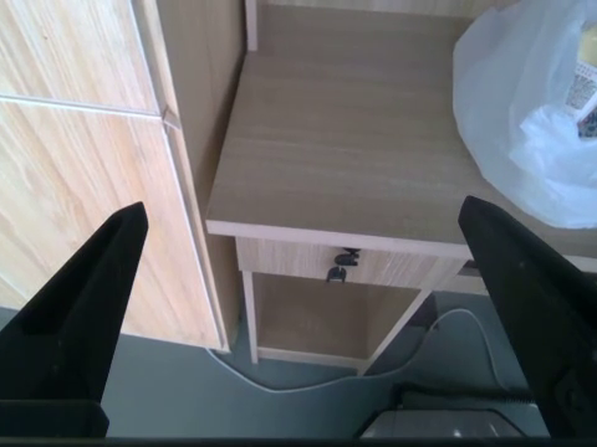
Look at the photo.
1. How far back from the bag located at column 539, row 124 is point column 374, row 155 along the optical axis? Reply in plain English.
Seen from the camera, point column 374, row 155 lies further off than the bag located at column 539, row 124 by about 14.1 cm.
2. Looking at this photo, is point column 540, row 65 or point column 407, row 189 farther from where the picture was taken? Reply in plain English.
In this photo, of point column 540, row 65 and point column 407, row 189, the more distant one is point column 407, row 189.
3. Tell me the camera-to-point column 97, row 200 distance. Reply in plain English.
The range from the camera to point column 97, row 200 is 51.9 cm.
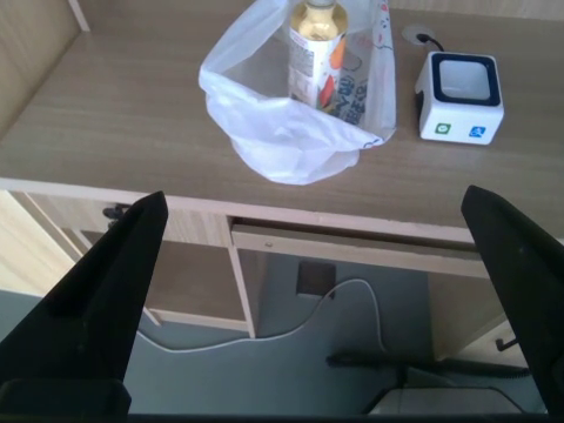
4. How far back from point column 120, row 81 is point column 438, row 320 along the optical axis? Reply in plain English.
Seen from the camera, point column 438, row 320 lies further off than point column 120, row 81 by about 45.8 cm.
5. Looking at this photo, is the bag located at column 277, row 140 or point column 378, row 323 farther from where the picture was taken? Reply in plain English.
In this photo, of the bag located at column 277, row 140 and point column 378, row 323, the more distant one is point column 378, row 323.
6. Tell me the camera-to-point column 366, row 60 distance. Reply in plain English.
The range from the camera to point column 366, row 60 is 60.0 cm.
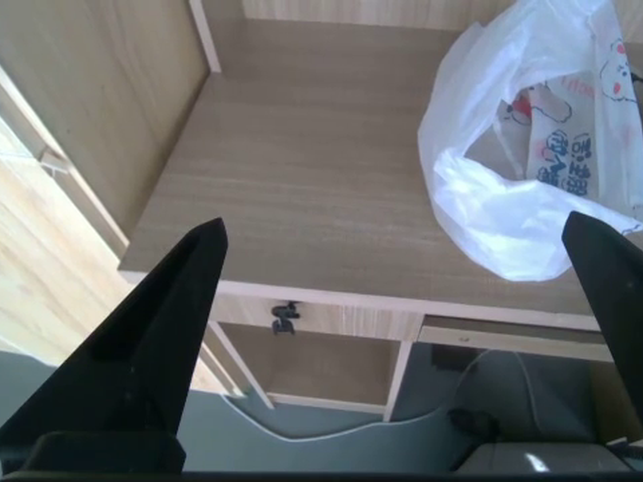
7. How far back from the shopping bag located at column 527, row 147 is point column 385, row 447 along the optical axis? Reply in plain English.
Seen from the camera, point column 385, row 447 lies further off than the shopping bag located at column 527, row 147 by about 47.2 cm.
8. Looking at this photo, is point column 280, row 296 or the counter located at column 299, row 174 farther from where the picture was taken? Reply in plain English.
In this photo, of point column 280, row 296 and the counter located at column 299, row 174, the more distant one is the counter located at column 299, row 174.
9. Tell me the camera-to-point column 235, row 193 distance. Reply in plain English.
The range from the camera to point column 235, row 193 is 50.8 cm.
